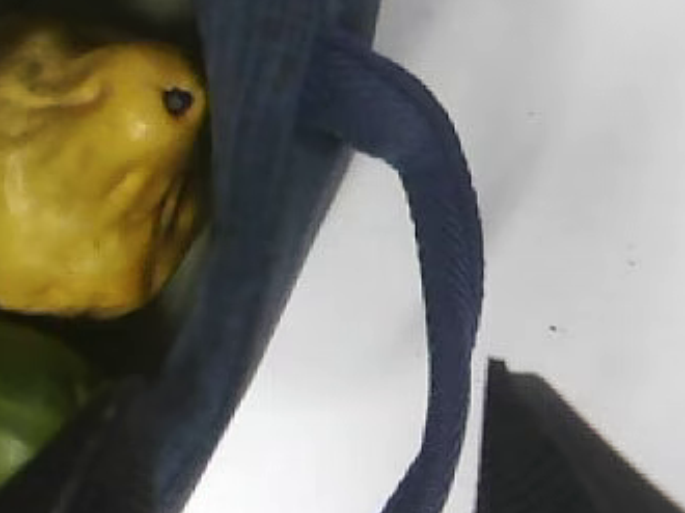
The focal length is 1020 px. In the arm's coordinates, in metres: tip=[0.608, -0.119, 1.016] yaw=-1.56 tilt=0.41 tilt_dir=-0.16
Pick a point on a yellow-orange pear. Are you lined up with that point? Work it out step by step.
Yellow-orange pear: at (46, 171)
Where the gripper would land: (257, 296)
Offset right in the picture ≈ -0.048 m
Offset up in the picture ≈ 0.038 m
Picture right, in the arm's axes = (cos(yaw), sin(yaw)) = (cos(-1.56), sin(-1.56)) = (0.011, -1.000)
Picture up, in the arm's axes = (-sin(yaw), cos(yaw)) = (1.000, 0.011)
Move = offset right × picture right + offset up × picture up = -0.048 × (0.011, -1.000) + 0.038 × (1.000, 0.011) = (0.037, 0.048) m
Target = tip + move = (0.608, -0.119) + (0.037, 0.048) = (0.645, -0.071) m
Distance to move = √(0.037² + 0.048²) = 0.061 m
Lined up (within 0.02 m)? 0.061 ≥ 0.02, so no
